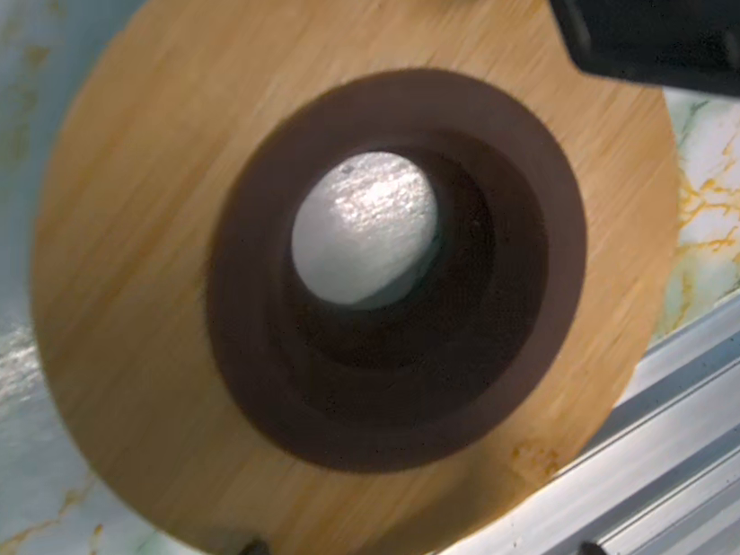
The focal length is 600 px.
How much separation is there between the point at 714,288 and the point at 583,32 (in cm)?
11.1

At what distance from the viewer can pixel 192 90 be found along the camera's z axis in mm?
73

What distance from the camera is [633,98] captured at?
90mm

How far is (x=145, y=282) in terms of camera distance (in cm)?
7.9

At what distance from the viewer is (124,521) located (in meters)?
0.122

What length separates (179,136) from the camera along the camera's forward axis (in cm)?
7.5

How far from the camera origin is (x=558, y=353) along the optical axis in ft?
0.341

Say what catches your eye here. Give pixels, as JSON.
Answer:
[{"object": "wooden ring", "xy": [172, 251]}]

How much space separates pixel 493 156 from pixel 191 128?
0.142 ft

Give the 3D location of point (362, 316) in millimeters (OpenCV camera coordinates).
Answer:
(-1, 6, 117)

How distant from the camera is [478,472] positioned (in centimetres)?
10.7

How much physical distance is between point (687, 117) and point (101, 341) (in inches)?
4.80

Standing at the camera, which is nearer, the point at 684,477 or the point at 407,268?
the point at 407,268

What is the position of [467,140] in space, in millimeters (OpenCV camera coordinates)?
(15, -19, 88)

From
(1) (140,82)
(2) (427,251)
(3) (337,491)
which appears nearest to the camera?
(1) (140,82)

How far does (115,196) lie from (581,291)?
0.073 meters

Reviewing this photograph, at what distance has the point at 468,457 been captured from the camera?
0.105m

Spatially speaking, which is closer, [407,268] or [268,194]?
[268,194]
